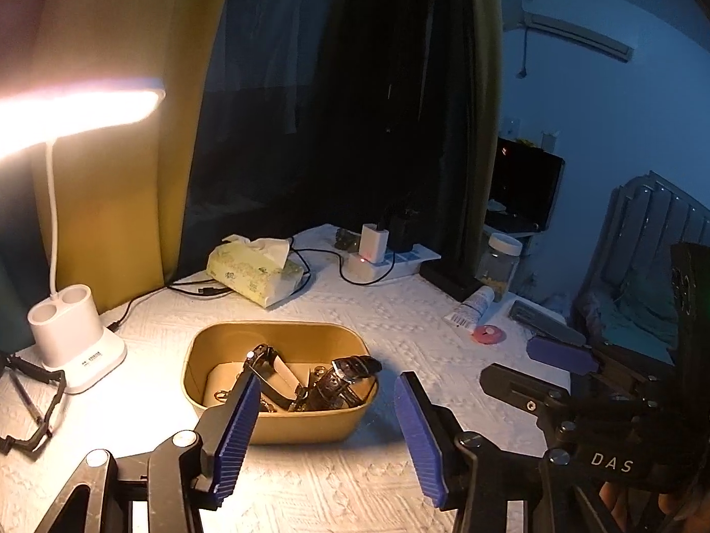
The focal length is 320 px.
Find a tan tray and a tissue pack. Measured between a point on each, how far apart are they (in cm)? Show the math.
Tan tray: pixel (216, 354), depth ≈ 30.8 cm
Tissue pack: pixel (259, 269), depth ≈ 41.1 cm
Difference in the image plane ≈ 9.9 cm
Depth difference = 41.1 − 30.8 = 10.3 cm
Straight-line distance = √(difference in the image plane² + depth difference²) = √(9.9² + 10.3²) = 14.3 cm
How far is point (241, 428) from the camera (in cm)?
9.4
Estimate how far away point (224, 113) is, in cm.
78.0
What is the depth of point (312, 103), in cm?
107.9
